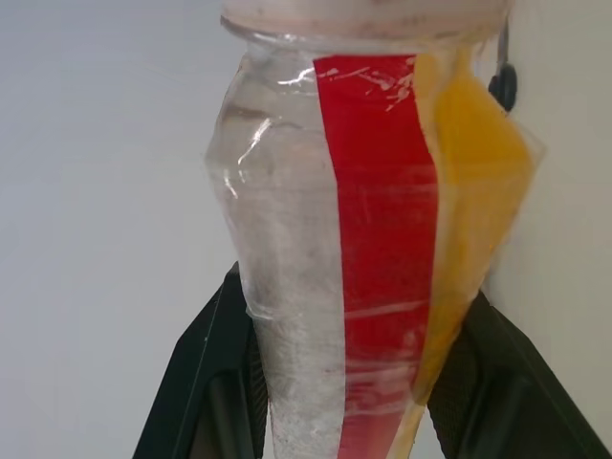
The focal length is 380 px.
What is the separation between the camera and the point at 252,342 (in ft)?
0.223

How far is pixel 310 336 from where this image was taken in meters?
0.065

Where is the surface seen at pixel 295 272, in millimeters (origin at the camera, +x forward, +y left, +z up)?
(61, 2, -6)

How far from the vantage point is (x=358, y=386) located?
0.069 m

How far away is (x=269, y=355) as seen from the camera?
71 millimetres

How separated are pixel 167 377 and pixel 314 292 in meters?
0.028

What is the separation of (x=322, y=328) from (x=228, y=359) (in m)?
0.016

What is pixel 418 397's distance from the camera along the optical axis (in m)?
0.074

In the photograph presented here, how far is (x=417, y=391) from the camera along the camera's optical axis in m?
0.072

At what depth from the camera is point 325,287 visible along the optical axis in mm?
61

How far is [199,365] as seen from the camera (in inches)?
2.40

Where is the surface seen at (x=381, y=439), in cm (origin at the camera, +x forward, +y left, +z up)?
(8.0, -1.6, -4.4)

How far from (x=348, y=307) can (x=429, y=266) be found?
0.014 metres

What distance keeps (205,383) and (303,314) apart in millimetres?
19

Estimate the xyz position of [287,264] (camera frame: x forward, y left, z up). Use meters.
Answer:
(0.061, 0.003, -0.005)

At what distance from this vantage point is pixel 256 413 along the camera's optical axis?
7.2 cm

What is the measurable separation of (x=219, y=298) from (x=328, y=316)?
2.3 centimetres
